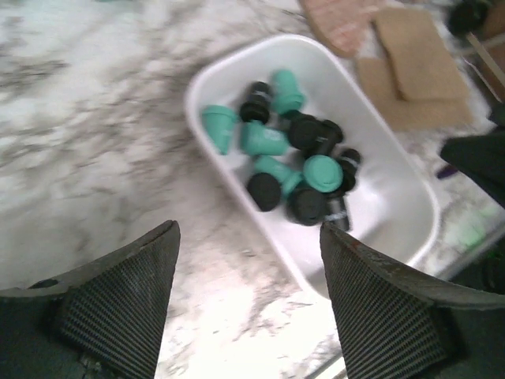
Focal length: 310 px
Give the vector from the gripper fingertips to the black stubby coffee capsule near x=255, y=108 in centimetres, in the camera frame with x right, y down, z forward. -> [0.9, -9.8, 15.3]
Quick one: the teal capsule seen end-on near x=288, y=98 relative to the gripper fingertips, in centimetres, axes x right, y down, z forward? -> [4.4, -11.3, 16.9]
